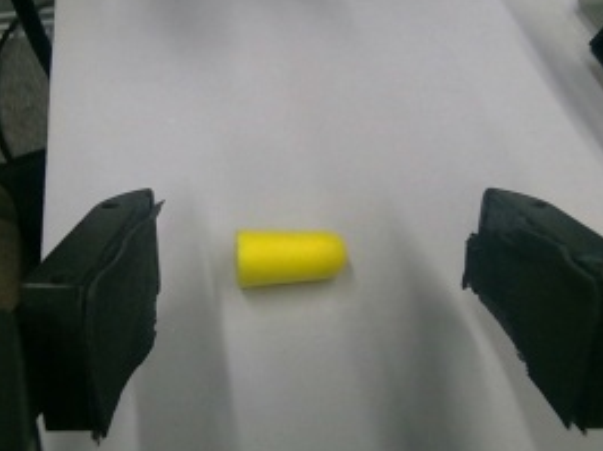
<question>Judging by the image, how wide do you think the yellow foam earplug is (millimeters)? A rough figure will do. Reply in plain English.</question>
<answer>Best guess: 11 mm.</answer>
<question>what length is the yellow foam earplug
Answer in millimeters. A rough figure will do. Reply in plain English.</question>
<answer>Around 24 mm, longest side.</answer>
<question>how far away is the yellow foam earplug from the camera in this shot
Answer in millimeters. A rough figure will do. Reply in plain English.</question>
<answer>Maybe 105 mm.</answer>
